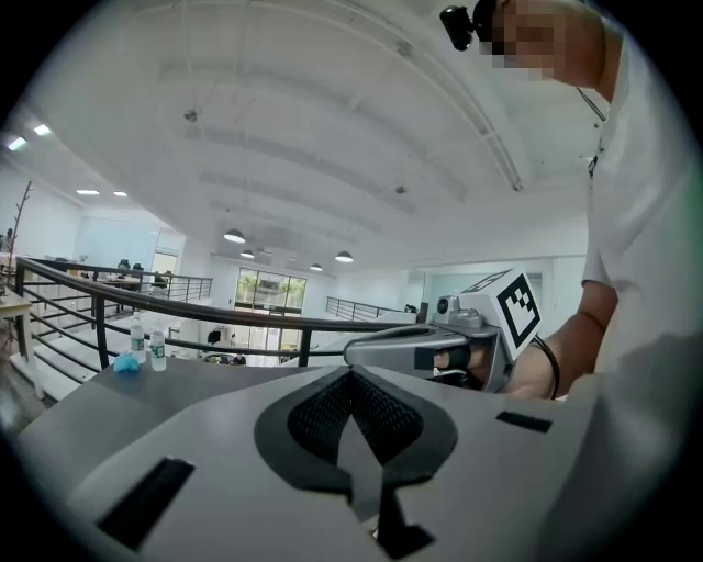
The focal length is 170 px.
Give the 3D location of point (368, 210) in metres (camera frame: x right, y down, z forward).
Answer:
(0.463, -2.000, 4.411)

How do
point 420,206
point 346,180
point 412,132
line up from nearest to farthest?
point 412,132, point 346,180, point 420,206

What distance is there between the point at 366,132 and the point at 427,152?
43.31 inches

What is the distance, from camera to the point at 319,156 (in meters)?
2.865

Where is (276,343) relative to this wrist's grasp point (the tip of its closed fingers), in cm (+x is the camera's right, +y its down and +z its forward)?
(-382.0, 305.4, 755.9)

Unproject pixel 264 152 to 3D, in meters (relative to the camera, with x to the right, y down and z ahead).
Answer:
(-1.722, -2.551, 2.544)

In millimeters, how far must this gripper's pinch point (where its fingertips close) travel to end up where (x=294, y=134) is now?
3669

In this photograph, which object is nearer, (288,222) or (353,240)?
(288,222)

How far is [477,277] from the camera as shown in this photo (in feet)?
14.331

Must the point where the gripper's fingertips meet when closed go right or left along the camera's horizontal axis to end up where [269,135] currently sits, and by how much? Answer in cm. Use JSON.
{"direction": "left", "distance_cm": 154.8}

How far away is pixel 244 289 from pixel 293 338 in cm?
338.3

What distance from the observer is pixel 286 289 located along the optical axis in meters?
7.652

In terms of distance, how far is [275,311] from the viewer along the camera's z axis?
7.469m

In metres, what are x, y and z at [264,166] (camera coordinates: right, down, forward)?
(-1.988, -2.621, 3.060)

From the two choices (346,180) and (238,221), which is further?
(238,221)

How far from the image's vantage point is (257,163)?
2951mm

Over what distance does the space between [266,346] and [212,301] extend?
3.381 metres

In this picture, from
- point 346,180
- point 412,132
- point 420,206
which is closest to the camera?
point 412,132

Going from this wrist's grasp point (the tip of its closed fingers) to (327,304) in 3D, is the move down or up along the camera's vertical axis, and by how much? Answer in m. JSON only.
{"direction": "down", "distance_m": 1.066}

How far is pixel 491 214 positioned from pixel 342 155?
10.762ft

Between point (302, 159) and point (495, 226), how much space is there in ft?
13.614

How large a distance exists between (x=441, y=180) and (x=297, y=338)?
8215mm

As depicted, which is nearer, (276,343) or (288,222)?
(288,222)

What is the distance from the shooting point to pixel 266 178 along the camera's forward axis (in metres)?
3.458

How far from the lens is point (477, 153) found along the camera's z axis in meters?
1.936

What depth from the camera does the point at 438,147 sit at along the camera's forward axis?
2.126 meters

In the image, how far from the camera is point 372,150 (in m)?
2.570
